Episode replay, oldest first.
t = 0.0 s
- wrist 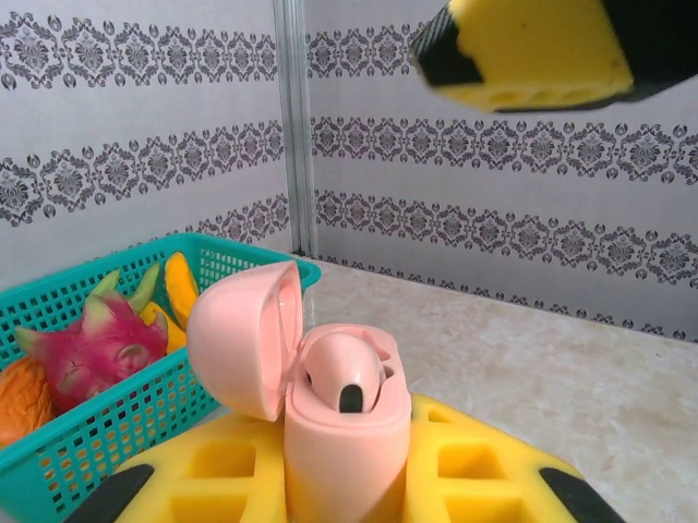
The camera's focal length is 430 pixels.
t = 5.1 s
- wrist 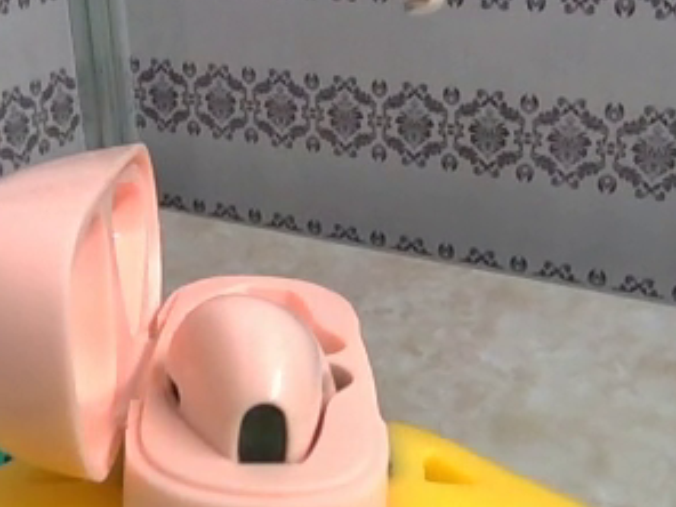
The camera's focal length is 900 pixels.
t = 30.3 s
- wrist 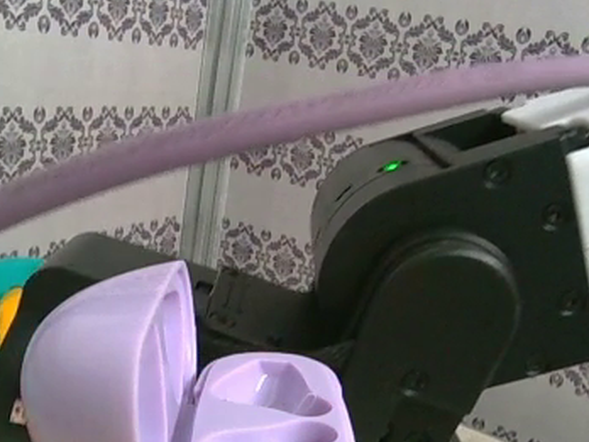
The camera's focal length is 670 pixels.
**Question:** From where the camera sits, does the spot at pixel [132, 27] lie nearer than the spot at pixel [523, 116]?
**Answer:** no

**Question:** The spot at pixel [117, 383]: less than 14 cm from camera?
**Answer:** yes

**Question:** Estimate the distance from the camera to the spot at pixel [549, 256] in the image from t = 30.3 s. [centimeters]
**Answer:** 16.0 cm

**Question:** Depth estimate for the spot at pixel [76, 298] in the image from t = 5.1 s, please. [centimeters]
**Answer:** 6.9 cm

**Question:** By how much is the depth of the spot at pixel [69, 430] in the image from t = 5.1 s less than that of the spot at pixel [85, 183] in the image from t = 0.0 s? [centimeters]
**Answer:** 43.8 cm

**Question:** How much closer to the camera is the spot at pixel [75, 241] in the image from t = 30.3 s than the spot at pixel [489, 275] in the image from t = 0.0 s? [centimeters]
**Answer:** 50.3 cm

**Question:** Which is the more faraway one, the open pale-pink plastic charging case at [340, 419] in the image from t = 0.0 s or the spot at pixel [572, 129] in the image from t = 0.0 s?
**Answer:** the spot at pixel [572, 129] in the image from t = 0.0 s

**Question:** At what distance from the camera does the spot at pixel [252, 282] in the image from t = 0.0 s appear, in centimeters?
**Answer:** 7.2 cm

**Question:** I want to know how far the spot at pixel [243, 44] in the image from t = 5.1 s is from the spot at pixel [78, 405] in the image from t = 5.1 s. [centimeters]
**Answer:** 71.4 cm

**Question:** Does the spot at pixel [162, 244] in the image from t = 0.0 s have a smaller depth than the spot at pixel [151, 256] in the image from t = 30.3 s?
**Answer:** no

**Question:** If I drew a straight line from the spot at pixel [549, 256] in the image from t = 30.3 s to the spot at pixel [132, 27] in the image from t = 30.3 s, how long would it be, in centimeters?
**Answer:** 60.1 cm

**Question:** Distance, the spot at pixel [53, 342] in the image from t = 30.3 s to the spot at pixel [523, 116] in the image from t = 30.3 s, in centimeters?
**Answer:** 14.9 cm

